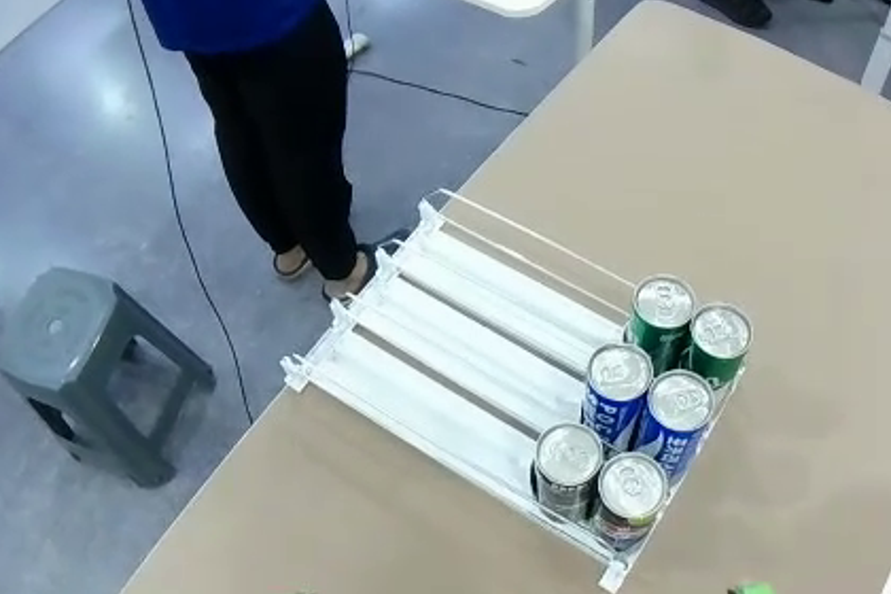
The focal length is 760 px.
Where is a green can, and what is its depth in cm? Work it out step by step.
Position in the image: (665, 302)
Endpoints: (630, 317), (688, 331)
Size in the image = √((688 − 630)² + (331 − 317)²) = 60 px
Physical size ≈ 4.8 cm
Depth = focal length × physical size ÷ size in the image = 760 × 4.8 ÷ 60 = 60.8 cm
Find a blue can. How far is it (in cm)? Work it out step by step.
Position in the image: (618, 370)
Endpoints: (589, 388), (644, 404)
Size in the image = √((644 − 589)² + (404 − 388)²) = 57 px
Physical size ≈ 4.5 cm
Depth = focal length × physical size ÷ size in the image = 760 × 4.5 ÷ 57 = 60.0 cm
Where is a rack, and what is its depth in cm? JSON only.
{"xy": [463, 348], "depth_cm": 75.2}
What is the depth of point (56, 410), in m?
1.469
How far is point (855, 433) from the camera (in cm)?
71.0
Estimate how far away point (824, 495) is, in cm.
68.3
